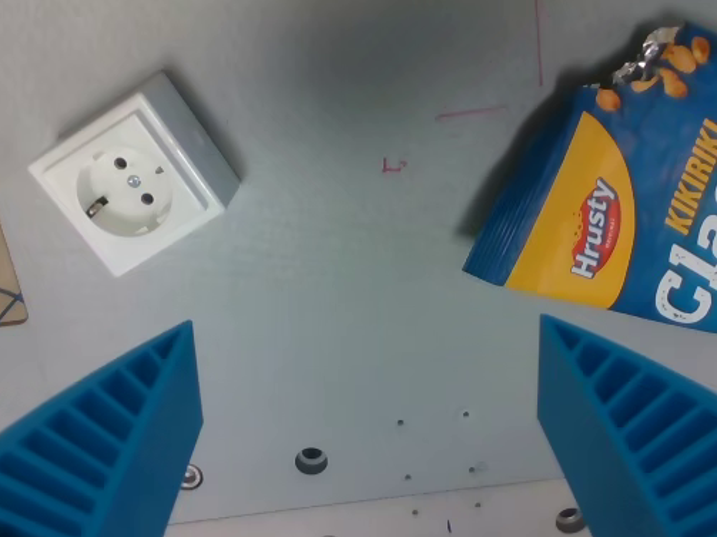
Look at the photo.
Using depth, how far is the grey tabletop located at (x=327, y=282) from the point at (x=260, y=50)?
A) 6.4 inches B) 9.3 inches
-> A)
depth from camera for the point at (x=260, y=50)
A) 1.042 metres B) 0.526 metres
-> B)
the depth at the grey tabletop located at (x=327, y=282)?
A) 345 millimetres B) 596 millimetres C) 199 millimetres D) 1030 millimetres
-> B)
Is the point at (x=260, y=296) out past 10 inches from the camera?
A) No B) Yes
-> B)
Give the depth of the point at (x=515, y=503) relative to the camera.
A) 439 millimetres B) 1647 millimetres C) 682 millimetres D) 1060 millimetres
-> C)
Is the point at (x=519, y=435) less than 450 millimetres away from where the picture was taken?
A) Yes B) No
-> B)
